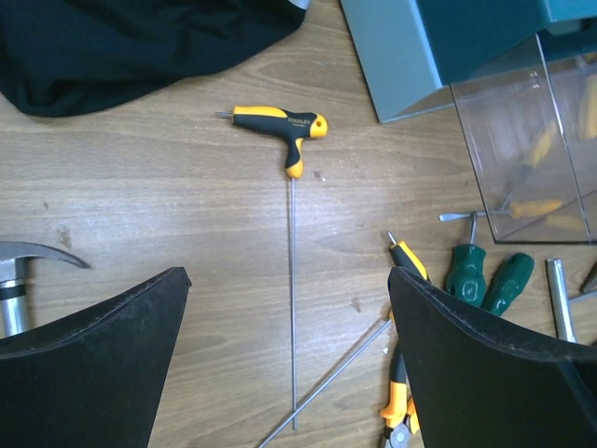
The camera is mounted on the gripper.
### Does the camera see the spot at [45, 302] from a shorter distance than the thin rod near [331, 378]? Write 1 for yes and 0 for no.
1

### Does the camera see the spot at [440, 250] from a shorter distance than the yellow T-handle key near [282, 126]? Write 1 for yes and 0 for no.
0

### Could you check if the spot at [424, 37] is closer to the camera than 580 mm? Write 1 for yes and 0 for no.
1

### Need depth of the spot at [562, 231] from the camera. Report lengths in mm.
225 mm, roughly.

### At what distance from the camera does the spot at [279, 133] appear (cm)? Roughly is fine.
The camera is 29 cm from the spot at [279, 133].

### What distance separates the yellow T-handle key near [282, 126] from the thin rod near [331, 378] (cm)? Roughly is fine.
Just about 21 cm.

